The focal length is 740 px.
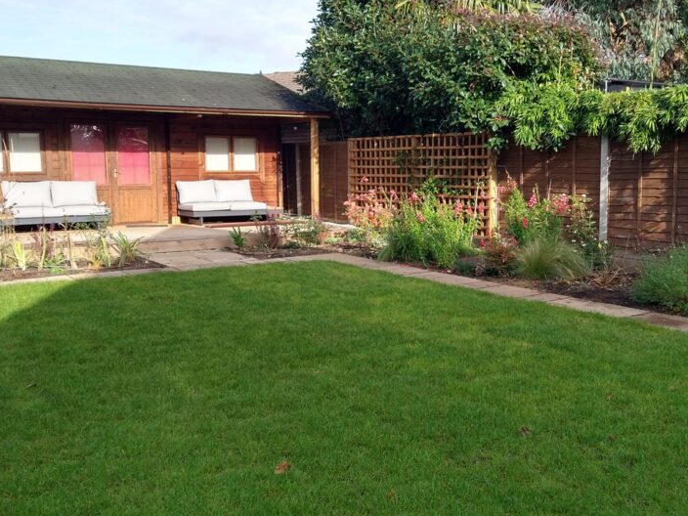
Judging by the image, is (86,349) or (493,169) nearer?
(86,349)

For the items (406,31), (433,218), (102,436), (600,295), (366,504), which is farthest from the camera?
(406,31)

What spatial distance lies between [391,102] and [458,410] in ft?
34.9

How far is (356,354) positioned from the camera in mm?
4998

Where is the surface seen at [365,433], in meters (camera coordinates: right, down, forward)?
(0.11, 0.84, 3.59)

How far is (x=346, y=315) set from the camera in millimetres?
6172

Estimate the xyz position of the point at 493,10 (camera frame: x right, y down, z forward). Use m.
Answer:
(2.74, -4.56, 13.44)

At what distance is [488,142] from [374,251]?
2478mm

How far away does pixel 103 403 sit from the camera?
4.16 metres

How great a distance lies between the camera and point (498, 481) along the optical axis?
3.03 metres

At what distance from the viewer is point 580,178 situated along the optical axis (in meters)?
9.68

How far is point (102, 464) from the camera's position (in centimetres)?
332

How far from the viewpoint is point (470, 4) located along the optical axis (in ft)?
47.1

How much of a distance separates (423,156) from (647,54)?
8665 millimetres

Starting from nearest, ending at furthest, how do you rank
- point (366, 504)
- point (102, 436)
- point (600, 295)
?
point (366, 504) → point (102, 436) → point (600, 295)

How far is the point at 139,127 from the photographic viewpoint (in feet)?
50.5

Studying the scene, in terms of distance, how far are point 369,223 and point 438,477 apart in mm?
8151

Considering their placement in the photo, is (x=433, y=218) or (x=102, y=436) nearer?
(x=102, y=436)

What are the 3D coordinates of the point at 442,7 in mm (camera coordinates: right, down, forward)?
(1870, -4765, 13946)

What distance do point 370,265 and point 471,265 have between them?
1.29 metres

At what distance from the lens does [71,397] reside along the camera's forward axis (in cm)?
425

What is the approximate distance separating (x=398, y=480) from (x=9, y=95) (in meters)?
11.9
